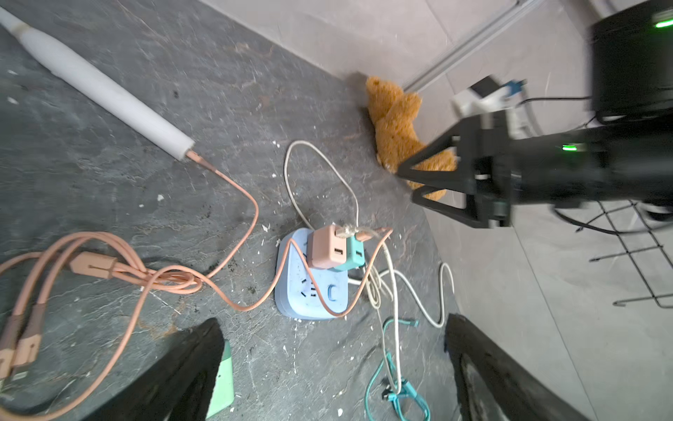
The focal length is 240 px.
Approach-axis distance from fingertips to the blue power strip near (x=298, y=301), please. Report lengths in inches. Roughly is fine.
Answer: 5 inches
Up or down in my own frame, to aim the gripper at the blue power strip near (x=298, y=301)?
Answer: down
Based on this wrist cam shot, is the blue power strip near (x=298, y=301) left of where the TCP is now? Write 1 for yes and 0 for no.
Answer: 1
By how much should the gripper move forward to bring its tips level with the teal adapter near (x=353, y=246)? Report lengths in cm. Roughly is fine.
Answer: 16 centimeters
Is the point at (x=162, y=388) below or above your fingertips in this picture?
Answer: below
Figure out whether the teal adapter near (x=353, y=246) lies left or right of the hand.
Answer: right
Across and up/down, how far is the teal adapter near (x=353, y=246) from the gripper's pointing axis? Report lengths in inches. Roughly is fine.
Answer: right 1 inch / down 3 inches
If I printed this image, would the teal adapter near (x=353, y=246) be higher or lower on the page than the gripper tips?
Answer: higher
